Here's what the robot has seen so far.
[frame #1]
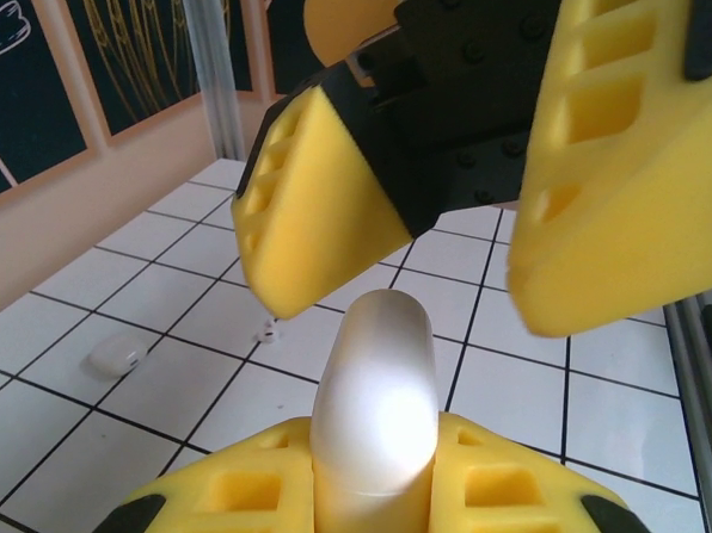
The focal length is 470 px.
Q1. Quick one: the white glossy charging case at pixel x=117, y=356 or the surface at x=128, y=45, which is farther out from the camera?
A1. Of the surface at x=128, y=45 and the white glossy charging case at pixel x=117, y=356, the one sitting further away is the surface at x=128, y=45.

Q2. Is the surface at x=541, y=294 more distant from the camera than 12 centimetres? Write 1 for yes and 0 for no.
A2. 0

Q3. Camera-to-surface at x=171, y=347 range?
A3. The surface at x=171, y=347 appears at a camera distance of 48.5 centimetres.

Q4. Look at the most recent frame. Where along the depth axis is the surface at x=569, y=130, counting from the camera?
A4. Looking through the camera, the surface at x=569, y=130 is about 7.3 centimetres away.

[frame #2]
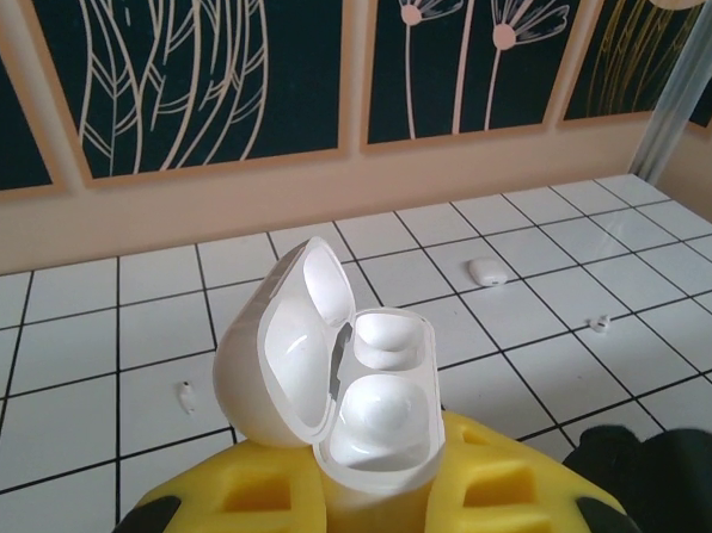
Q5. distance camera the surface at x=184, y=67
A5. Measured from the camera, the surface at x=184, y=67 is 52.0 centimetres away.

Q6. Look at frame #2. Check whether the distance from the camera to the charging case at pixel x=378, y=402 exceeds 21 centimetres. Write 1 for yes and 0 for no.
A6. 0

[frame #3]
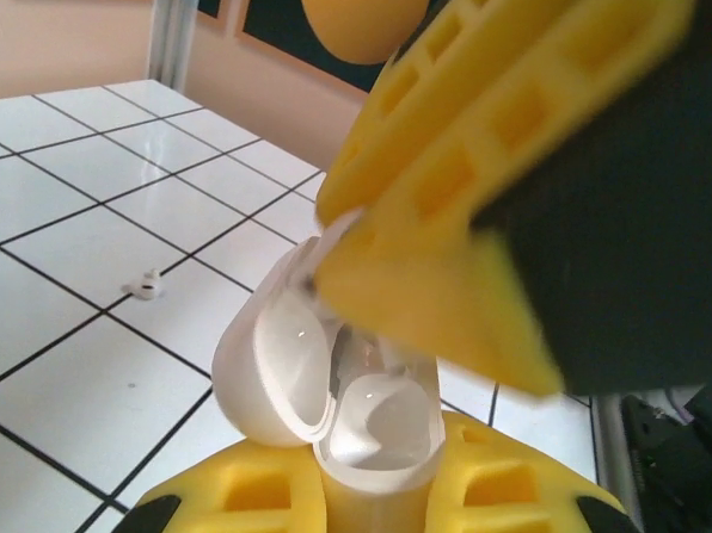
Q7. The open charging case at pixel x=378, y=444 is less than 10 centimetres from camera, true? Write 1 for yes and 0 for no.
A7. 1

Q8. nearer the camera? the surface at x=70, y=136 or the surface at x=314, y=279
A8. In the comparison between the surface at x=70, y=136 and the surface at x=314, y=279, the closer to the camera is the surface at x=314, y=279.

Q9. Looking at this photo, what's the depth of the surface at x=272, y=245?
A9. The surface at x=272, y=245 has a depth from the camera of 48.3 centimetres.

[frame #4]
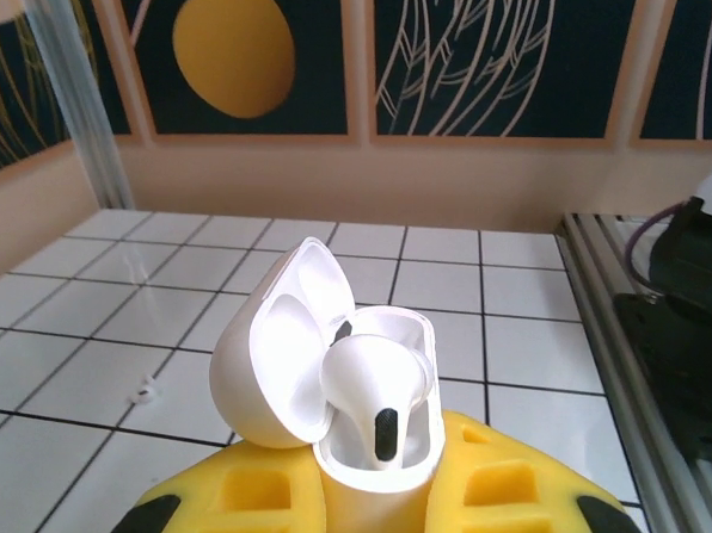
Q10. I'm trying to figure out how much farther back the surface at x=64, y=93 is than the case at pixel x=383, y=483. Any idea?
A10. The depth gap between the case at pixel x=383, y=483 and the farther surface at x=64, y=93 is 62.9 centimetres.

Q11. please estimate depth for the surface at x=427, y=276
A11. The surface at x=427, y=276 sits 56.1 centimetres from the camera.

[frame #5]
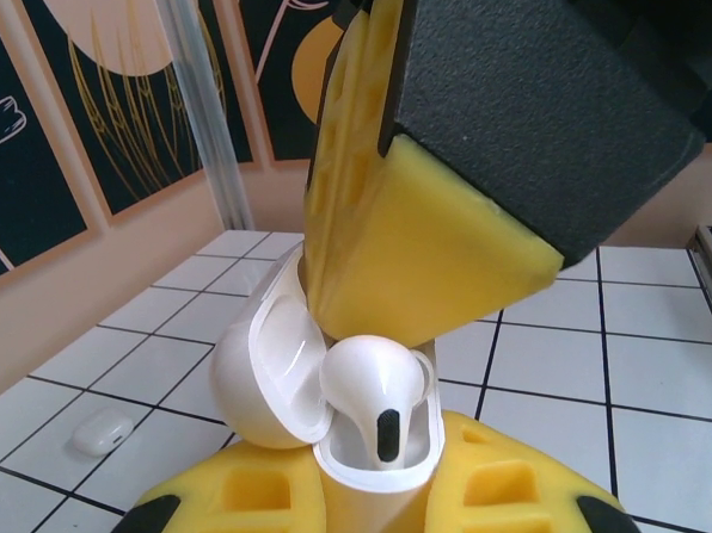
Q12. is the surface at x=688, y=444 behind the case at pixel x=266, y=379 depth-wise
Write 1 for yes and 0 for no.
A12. 1

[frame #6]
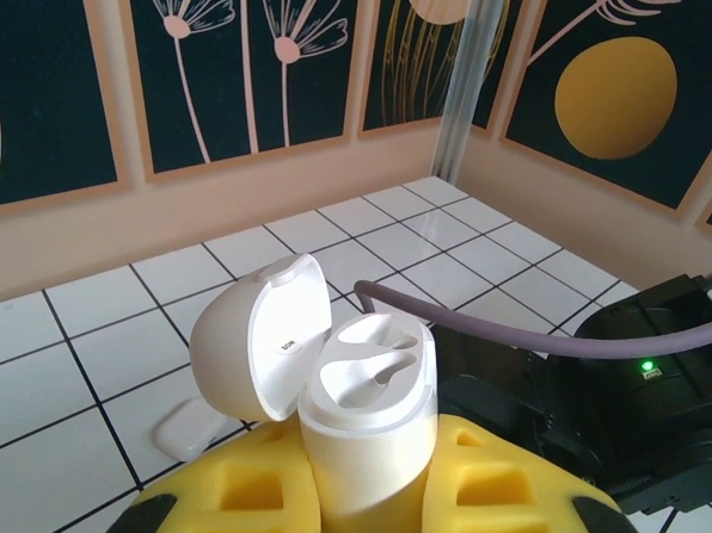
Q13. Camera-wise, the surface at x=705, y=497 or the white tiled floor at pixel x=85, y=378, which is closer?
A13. Of the surface at x=705, y=497 and the white tiled floor at pixel x=85, y=378, nearest the camera position is the surface at x=705, y=497.

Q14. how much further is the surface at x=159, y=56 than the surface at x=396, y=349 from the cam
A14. From the camera, the surface at x=159, y=56 is more distant than the surface at x=396, y=349 by 42.8 centimetres.

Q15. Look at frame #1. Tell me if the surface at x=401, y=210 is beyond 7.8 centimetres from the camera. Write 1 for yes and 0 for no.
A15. 1

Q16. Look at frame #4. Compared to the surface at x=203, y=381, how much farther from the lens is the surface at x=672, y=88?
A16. The surface at x=672, y=88 is more remote from the camera than the surface at x=203, y=381 by 15.4 centimetres.

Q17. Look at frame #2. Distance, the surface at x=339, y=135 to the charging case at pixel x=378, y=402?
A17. A straight line from the surface at x=339, y=135 to the charging case at pixel x=378, y=402 would be 59.4 centimetres long.

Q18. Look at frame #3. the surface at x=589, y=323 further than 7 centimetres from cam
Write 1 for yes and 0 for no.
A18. 0

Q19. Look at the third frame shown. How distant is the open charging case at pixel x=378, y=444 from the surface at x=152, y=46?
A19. A string stretched from the surface at x=152, y=46 to the open charging case at pixel x=378, y=444 would measure 78.3 centimetres.

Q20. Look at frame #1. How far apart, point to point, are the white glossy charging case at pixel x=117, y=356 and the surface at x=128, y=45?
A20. The straight-line distance between the white glossy charging case at pixel x=117, y=356 and the surface at x=128, y=45 is 43.9 centimetres.

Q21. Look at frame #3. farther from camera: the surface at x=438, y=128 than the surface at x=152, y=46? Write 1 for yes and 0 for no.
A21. 0

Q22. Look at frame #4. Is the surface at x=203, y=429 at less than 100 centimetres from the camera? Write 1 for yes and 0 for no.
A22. 1

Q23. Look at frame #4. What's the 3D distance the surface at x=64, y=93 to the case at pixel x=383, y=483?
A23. The surface at x=64, y=93 and the case at pixel x=383, y=483 sit about 81.8 centimetres from each other.

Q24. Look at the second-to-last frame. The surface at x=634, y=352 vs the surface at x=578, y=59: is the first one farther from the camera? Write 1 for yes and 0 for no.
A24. 1

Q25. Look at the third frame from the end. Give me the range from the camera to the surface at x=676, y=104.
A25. The z-distance from the camera to the surface at x=676, y=104 is 59.0 centimetres.

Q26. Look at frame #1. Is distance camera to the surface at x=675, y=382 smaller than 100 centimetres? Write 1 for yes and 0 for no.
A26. 1

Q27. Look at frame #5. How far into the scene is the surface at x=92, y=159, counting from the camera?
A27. The surface at x=92, y=159 is at a depth of 62.2 centimetres.

